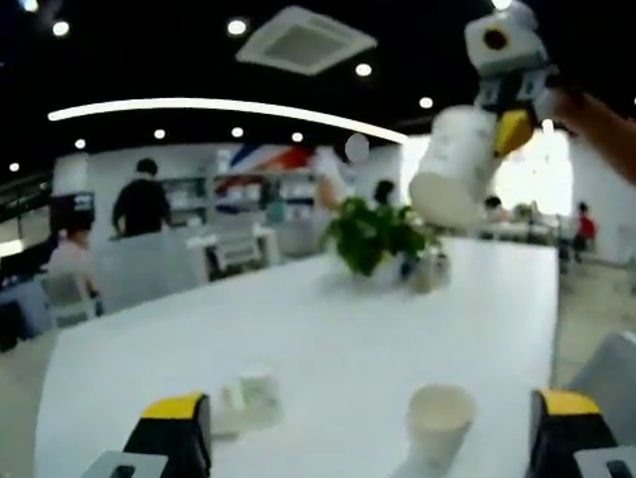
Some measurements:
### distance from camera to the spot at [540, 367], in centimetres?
35.4 cm

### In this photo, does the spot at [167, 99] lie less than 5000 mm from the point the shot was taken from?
yes

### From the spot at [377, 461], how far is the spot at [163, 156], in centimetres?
554.2 cm

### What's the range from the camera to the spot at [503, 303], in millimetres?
666 mm

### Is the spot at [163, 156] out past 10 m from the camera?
no

